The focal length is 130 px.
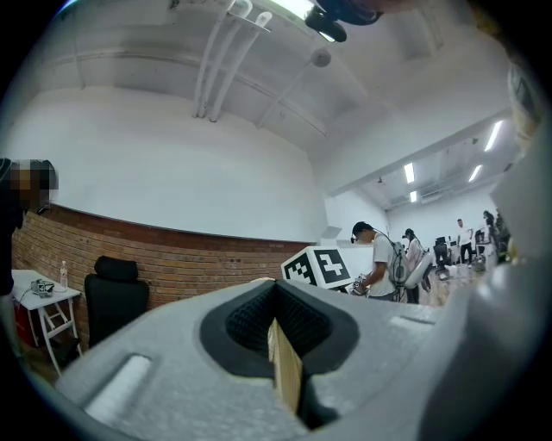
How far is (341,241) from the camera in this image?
2.220 metres

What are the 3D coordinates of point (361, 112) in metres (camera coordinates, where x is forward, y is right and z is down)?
(1.498, 1.352, -1.691)

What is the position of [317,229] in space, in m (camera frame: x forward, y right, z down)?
(1.873, 0.611, 0.166)

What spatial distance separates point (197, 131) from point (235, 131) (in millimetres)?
521

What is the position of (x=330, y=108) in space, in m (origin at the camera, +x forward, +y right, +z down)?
(1.681, 0.895, -1.818)

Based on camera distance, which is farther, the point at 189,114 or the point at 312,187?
the point at 312,187

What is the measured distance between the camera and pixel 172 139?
3.395 ft

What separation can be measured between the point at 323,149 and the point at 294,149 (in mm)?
533

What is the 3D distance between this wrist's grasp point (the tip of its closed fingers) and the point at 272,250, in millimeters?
1444

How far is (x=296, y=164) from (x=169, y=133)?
6.066ft

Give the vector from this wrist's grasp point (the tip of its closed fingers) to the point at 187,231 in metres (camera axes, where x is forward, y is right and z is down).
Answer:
(0.882, -0.776, 0.058)

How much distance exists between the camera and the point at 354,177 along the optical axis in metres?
1.672

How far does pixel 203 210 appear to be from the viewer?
3.630 feet

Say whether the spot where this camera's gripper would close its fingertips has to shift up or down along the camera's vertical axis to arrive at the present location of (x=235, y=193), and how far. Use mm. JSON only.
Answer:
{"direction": "up", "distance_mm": 321}

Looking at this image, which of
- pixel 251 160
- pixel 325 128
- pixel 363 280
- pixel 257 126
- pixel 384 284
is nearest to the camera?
pixel 384 284

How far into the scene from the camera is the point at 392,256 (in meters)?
0.985

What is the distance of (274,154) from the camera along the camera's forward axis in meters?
1.862

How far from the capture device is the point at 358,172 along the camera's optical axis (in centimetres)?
162.4

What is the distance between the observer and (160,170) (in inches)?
36.74

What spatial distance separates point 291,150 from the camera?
2.152m

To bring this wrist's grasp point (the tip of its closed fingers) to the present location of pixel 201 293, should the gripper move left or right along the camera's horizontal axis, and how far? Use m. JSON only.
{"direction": "left", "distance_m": 0.683}

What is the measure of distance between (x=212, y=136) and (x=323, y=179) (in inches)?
69.72

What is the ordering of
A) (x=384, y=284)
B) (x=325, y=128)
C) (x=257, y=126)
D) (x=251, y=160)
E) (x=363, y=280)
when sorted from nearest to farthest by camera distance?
1. (x=384, y=284)
2. (x=363, y=280)
3. (x=251, y=160)
4. (x=257, y=126)
5. (x=325, y=128)

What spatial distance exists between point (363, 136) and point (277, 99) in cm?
134.2

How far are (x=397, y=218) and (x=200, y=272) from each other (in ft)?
25.038

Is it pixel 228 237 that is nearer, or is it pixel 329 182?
pixel 228 237

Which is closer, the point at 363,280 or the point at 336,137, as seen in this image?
the point at 363,280
